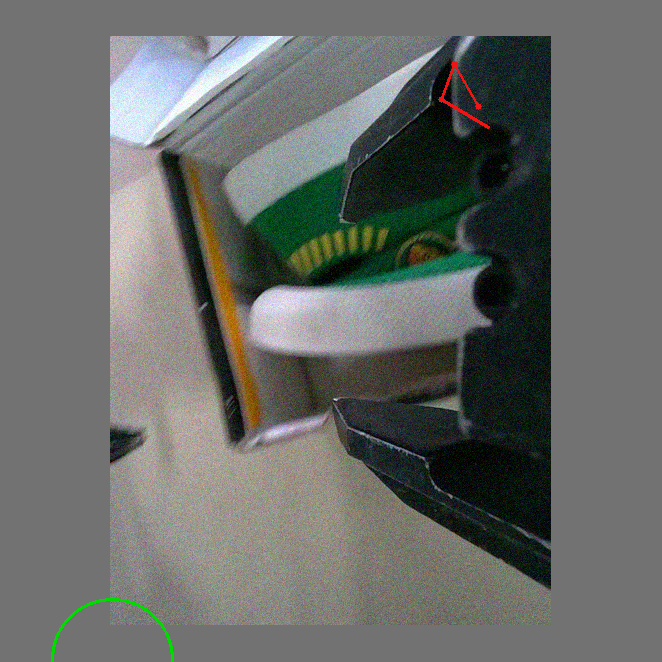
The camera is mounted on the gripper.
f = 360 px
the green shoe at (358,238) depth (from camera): 147 millimetres
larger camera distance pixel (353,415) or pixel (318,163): Pixel (318,163)
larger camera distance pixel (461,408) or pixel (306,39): Pixel (306,39)
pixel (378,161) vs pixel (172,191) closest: Pixel (378,161)
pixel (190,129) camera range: 142 millimetres
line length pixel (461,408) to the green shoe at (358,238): 106 millimetres
